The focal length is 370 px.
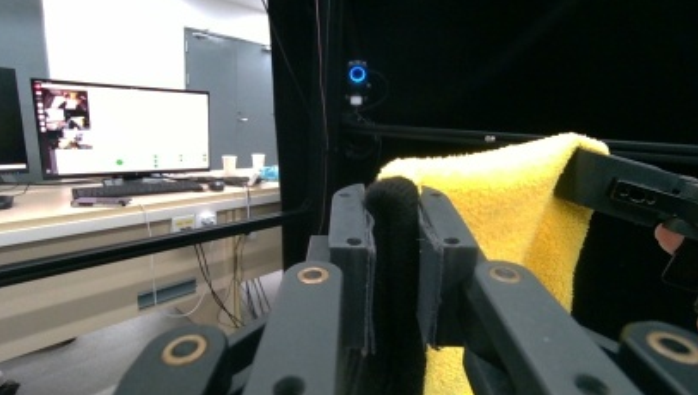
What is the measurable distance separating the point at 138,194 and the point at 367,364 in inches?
59.07

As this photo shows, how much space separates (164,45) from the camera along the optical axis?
351.4 cm

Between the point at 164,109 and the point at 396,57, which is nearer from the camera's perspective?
the point at 396,57

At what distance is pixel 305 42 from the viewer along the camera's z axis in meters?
1.289

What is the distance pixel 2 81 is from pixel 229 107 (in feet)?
10.347

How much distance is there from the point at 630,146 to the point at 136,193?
1.523 metres

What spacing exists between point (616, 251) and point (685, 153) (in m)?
0.260

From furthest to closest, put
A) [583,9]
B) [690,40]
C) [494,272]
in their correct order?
[583,9] → [690,40] → [494,272]

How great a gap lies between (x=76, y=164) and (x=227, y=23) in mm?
3132

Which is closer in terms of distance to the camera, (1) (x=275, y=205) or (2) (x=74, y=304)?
(2) (x=74, y=304)

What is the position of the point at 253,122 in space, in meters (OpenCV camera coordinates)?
(-1.180, -0.924, 4.603)

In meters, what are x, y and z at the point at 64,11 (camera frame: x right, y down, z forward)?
(-2.213, -1.451, 2.874)

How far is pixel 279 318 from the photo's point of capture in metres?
0.058

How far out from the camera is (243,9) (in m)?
4.104

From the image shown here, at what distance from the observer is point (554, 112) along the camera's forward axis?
3.149ft

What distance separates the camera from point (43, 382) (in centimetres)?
142.8

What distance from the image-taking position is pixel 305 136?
54.60 inches

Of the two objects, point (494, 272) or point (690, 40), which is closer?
point (494, 272)

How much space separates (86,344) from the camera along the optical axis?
65.07 inches

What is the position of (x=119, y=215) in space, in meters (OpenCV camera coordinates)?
(-0.742, 0.058, 1.199)

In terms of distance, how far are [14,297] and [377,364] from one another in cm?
140.6

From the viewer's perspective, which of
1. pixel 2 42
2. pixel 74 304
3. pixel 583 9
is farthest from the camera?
pixel 2 42

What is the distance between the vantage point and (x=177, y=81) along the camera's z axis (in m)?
3.676
